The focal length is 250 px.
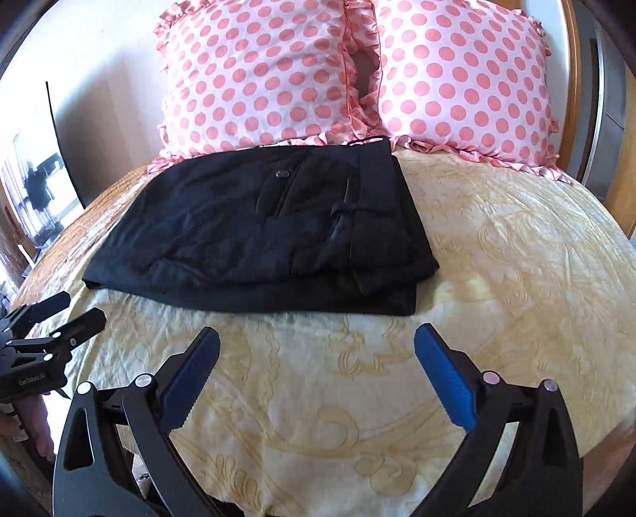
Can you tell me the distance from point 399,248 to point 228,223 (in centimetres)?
13.5

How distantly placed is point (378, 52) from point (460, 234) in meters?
0.40

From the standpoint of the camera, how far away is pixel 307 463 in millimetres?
86

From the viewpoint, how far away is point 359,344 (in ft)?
0.45

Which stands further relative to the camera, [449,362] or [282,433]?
[282,433]

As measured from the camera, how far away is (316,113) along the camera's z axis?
378 mm

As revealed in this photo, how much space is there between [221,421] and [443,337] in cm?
13.5

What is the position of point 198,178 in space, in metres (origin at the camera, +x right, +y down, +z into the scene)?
(-0.144, -0.097, 0.261)

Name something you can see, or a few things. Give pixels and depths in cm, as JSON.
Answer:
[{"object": "pants", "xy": [270, 231], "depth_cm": 17.4}]

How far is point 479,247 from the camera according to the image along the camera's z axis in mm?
182

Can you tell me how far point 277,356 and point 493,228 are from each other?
0.23 meters

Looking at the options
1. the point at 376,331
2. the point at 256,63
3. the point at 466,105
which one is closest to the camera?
the point at 376,331

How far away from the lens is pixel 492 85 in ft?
0.83

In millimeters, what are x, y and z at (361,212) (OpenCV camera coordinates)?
(31, -33, 172)

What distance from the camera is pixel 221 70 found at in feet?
1.13

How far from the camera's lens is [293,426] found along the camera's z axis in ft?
0.33

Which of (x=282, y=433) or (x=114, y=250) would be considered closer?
(x=282, y=433)

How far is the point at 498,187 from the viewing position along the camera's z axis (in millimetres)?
263
